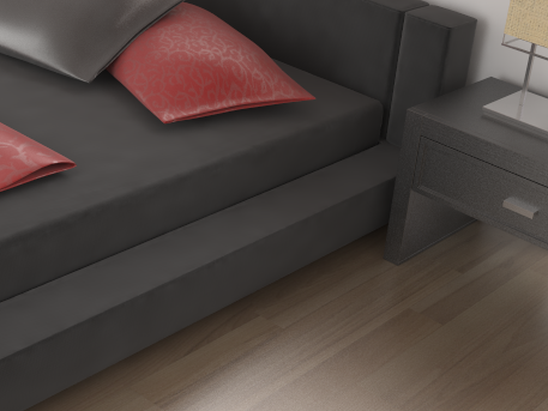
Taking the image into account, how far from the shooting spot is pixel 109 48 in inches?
110

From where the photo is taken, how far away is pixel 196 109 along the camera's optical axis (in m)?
2.62

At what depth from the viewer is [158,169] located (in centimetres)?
240

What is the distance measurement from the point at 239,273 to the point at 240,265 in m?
0.02

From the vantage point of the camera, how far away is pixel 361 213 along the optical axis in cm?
269

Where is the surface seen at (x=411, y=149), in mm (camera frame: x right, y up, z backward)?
(339, 138, -2593)

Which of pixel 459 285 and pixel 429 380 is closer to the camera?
pixel 429 380

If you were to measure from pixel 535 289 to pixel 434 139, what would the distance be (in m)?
0.49

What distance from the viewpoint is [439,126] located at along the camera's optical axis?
2519 millimetres

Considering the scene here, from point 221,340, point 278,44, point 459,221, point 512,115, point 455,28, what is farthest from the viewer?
point 278,44

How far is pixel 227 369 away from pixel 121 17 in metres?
1.06

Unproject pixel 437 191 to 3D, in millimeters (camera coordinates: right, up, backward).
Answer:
(400, 35, -2588)

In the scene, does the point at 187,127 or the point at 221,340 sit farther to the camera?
the point at 187,127

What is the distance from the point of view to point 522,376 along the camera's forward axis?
2344 mm

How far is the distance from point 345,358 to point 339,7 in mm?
1068

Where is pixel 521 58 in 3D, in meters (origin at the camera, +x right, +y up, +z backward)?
(0.66, 0.40, -2.82)

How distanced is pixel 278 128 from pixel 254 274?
432 millimetres

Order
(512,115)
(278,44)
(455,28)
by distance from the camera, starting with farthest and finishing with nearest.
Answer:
(278,44) → (455,28) → (512,115)

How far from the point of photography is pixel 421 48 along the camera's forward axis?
9.18 feet

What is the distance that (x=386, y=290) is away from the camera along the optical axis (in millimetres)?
2622

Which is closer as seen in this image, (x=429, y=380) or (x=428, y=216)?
(x=429, y=380)

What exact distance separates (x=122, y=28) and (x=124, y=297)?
37.5 inches

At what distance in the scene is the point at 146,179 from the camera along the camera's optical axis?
7.72 ft
